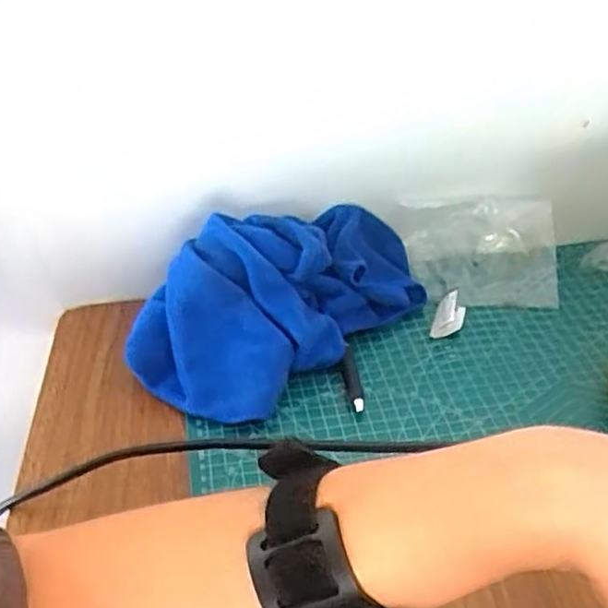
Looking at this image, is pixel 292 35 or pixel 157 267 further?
pixel 157 267

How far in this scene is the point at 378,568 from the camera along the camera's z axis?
22.0 cm

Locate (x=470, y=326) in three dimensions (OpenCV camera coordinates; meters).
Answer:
(0.129, 0.019, 0.541)

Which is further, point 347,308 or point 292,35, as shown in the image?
point 347,308

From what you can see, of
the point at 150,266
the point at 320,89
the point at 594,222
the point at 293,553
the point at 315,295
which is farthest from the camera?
the point at 594,222

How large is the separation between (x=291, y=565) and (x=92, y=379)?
12.44 inches

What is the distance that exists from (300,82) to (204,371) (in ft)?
0.668

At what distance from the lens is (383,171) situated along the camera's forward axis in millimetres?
509

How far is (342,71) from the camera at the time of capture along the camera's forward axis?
1.149ft

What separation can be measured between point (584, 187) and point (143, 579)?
0.535 m

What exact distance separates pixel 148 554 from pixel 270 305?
24.7 centimetres

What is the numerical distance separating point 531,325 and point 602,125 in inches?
6.40

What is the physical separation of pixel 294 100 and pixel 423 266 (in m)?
0.263

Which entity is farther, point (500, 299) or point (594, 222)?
point (594, 222)

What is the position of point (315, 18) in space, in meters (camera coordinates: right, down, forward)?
(0.004, -0.107, 0.274)

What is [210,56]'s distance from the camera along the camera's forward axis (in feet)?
0.976

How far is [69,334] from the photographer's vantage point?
1.789 feet

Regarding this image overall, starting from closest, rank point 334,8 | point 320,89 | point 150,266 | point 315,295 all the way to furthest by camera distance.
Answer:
point 334,8 < point 320,89 < point 315,295 < point 150,266

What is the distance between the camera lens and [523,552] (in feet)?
0.674

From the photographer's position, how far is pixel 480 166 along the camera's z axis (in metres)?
0.546

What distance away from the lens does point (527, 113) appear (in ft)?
1.646

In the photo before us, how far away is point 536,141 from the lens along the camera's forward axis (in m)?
0.542

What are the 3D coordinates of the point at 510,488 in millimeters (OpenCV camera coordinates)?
(62, 56, 203)
